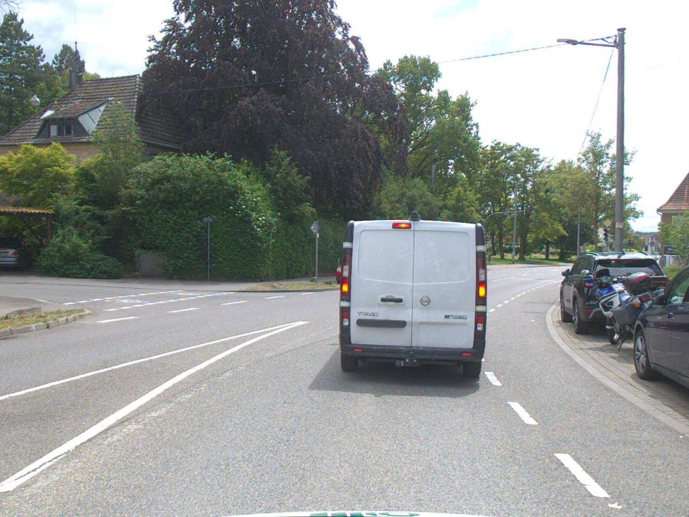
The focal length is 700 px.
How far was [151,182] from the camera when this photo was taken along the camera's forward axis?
3175 cm

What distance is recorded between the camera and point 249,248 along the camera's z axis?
108 feet

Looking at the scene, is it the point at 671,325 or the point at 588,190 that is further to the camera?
the point at 588,190

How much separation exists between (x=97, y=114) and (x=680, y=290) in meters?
38.0

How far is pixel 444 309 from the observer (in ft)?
27.1

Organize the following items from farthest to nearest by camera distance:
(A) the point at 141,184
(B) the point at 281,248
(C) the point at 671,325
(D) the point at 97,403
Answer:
1. (B) the point at 281,248
2. (A) the point at 141,184
3. (C) the point at 671,325
4. (D) the point at 97,403

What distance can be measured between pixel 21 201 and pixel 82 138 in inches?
277

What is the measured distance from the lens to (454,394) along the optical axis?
7.87m

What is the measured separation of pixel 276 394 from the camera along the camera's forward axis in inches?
294

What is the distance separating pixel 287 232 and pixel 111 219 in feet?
29.3

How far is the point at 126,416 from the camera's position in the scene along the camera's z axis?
249 inches

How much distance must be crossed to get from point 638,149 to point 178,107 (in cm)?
2853

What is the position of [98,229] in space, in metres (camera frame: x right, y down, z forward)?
(-11.52, -1.28, 32.28)

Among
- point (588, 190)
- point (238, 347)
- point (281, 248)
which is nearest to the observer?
point (238, 347)

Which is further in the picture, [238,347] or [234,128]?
[234,128]

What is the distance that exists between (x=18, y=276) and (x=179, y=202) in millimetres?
7553

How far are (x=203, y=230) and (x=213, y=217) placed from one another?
782 millimetres

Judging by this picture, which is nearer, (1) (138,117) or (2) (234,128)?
(2) (234,128)

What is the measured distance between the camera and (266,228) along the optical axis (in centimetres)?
3349

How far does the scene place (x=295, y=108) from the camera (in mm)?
39866

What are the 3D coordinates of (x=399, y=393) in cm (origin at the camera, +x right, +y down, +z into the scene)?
(62, 144, 779)

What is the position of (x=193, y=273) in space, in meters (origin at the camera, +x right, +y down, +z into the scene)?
(-6.99, 0.65, 32.07)

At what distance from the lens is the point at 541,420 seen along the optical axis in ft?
22.1
